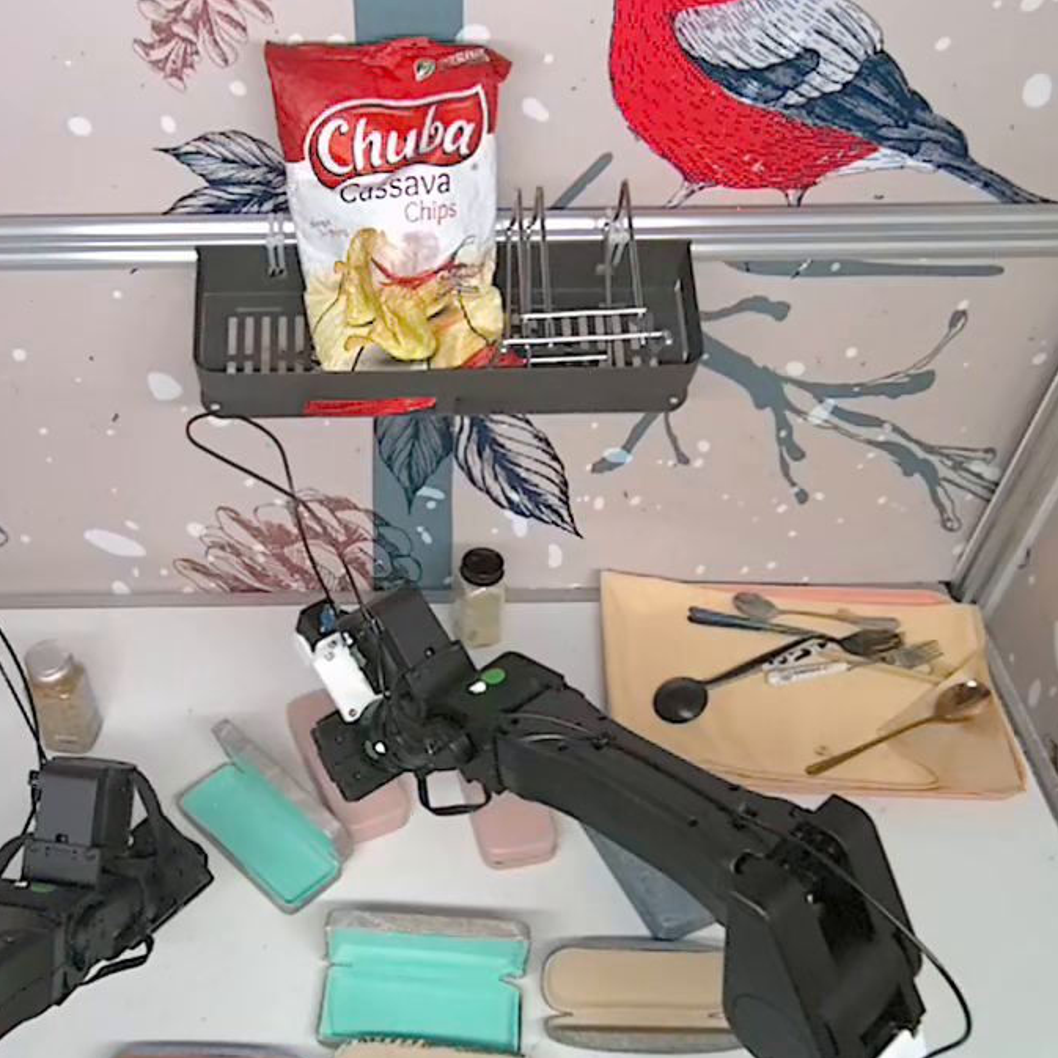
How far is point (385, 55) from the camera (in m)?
0.829
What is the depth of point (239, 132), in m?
0.923
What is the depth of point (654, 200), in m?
0.972
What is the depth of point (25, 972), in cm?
61.9
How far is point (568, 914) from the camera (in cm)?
98.2
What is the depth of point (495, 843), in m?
1.012
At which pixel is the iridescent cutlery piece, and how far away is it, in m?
(745, 623), 1.205 m
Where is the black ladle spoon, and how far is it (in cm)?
(679, 698), 113.6 cm
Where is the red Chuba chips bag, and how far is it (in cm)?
(392, 146), 83.2 cm
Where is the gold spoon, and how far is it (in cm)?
(966, 697), 111.1 cm
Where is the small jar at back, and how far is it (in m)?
(483, 620), 1.151 m
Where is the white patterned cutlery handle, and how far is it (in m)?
(808, 661), 1.159 m
